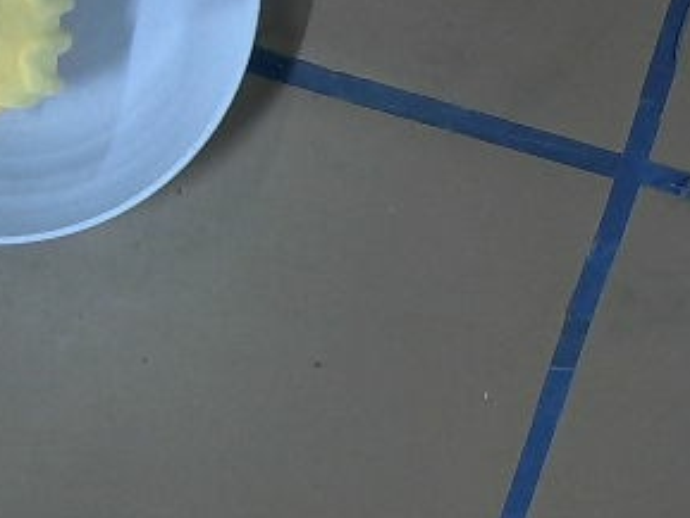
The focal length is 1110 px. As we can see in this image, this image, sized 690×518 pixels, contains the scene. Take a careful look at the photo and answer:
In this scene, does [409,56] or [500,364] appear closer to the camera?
[409,56]

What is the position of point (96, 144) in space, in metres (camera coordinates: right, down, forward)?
(-0.091, -0.043, 0.426)

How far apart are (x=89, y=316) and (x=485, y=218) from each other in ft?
0.52

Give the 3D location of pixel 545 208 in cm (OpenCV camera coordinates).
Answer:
(7.6, -1.9, 41.4)

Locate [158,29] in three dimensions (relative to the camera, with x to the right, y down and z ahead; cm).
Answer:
(-6.7, -8.3, 41.2)

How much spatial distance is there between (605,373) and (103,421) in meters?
0.20

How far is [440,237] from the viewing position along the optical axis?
422 millimetres

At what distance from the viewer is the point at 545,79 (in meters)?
0.40

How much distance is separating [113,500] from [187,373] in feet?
0.21

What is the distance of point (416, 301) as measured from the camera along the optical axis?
0.43 meters

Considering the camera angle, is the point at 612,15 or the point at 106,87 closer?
the point at 612,15

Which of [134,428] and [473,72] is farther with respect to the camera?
[134,428]

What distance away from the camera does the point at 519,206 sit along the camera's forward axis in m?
0.41

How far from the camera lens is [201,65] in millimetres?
408

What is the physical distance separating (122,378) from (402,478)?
0.383ft

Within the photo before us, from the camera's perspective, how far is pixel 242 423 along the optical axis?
45.1cm

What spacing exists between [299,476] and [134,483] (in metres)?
0.07

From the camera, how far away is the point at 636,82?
15.65 inches

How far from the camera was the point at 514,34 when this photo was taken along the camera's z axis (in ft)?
1.31

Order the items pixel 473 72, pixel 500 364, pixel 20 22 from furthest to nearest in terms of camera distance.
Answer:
1. pixel 500 364
2. pixel 473 72
3. pixel 20 22

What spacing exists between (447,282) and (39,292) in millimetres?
157

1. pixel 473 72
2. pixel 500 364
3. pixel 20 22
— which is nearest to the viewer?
pixel 20 22

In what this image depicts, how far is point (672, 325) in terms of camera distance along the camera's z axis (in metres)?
0.42
